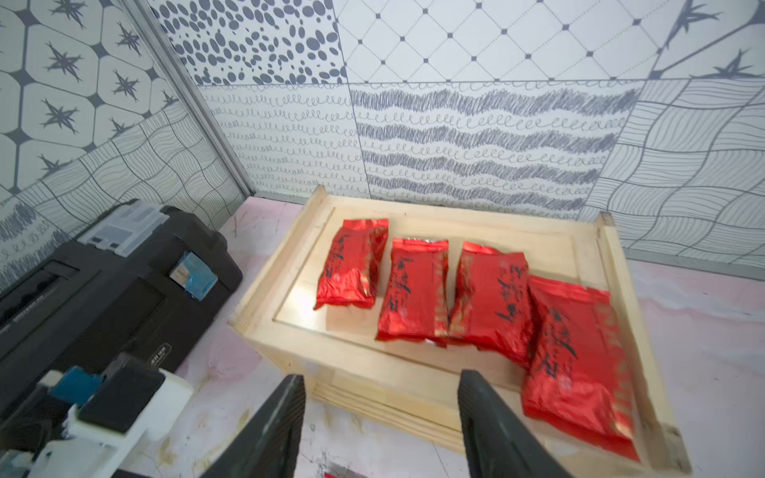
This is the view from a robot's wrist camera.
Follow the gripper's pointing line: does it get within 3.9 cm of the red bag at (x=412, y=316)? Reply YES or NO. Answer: NO.
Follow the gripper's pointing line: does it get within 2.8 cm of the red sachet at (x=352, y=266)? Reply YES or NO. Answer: NO.
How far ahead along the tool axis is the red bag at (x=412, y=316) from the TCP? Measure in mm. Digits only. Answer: 95
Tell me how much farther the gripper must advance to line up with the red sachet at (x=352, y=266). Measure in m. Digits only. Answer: 0.134
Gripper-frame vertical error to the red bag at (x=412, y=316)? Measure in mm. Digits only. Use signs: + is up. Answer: -56
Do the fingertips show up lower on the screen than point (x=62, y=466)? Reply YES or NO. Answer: NO.
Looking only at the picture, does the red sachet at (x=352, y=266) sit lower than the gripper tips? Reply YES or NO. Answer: NO.
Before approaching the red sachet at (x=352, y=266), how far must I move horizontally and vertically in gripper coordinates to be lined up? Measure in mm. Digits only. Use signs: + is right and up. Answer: [-25, -40]
